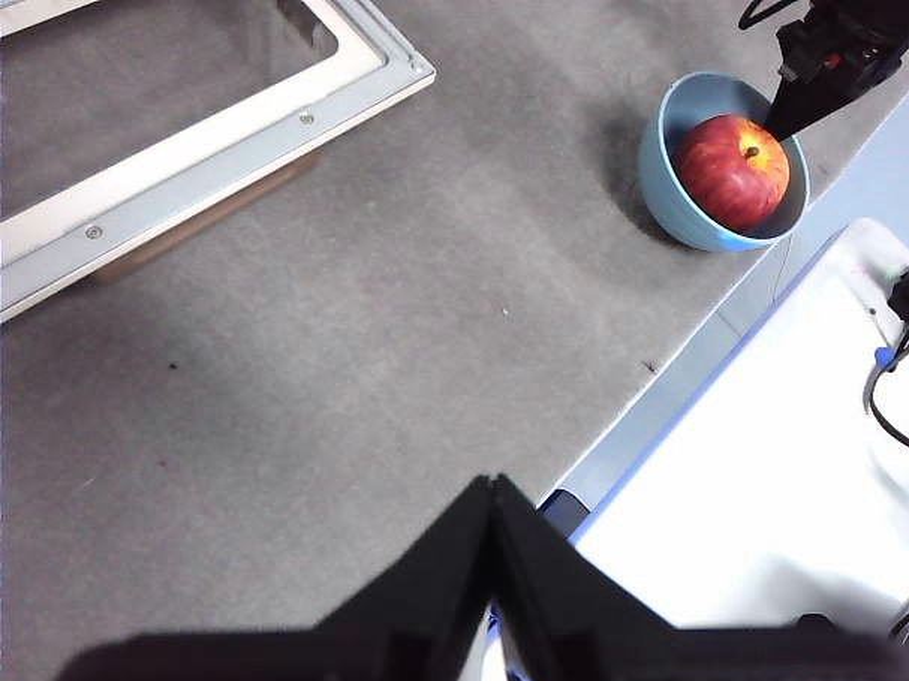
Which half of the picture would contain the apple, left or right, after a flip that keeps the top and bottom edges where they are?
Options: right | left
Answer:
left
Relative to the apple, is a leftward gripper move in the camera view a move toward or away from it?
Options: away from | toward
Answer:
away from
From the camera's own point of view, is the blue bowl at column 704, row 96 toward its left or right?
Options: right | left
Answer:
right
